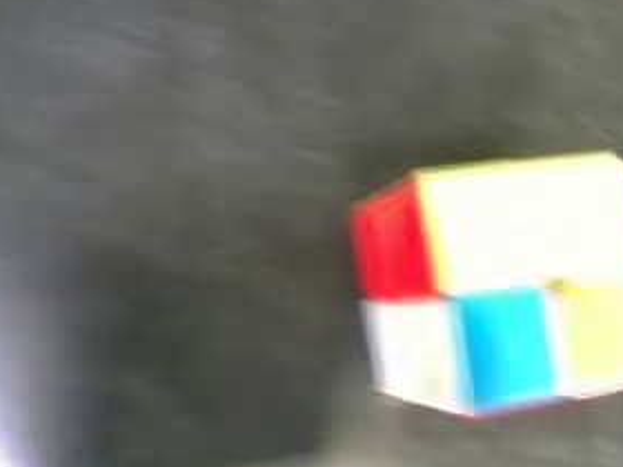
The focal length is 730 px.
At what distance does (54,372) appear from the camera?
0.587 feet

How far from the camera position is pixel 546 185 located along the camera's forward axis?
0.520 ft

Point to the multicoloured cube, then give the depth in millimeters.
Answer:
[508, 285], 153 millimeters

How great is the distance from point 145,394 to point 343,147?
0.084 meters

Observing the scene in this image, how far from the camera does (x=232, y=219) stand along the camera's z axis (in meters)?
0.193

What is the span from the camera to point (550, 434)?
0.205m

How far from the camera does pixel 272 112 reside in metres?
0.200

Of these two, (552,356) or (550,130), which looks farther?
(550,130)

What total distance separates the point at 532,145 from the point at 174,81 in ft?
0.344

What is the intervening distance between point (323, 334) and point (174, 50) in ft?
0.277

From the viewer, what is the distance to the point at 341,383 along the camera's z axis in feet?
0.635

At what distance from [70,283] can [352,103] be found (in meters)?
0.089

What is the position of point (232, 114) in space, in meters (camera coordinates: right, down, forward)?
(-0.020, -0.031, 0.197)

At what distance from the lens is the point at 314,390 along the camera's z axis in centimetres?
19.2

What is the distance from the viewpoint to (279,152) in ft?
0.652

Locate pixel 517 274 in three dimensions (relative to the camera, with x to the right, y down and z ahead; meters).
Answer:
(0.044, 0.009, 0.154)

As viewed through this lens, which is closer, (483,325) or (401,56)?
(483,325)
